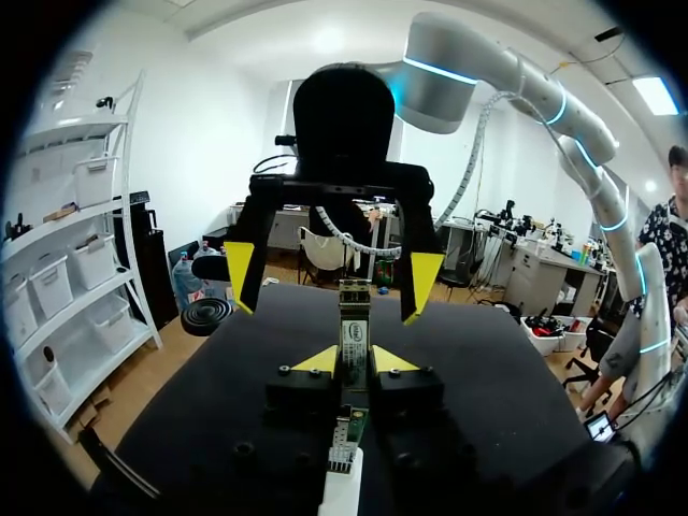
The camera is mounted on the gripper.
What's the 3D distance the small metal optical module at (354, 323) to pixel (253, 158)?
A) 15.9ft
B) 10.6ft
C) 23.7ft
B

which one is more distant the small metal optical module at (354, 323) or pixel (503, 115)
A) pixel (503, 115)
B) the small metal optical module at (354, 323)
A

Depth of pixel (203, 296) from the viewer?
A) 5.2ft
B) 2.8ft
A

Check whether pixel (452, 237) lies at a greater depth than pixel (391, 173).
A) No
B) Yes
B

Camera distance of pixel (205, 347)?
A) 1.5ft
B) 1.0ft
B

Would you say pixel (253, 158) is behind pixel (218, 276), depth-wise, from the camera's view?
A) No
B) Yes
B

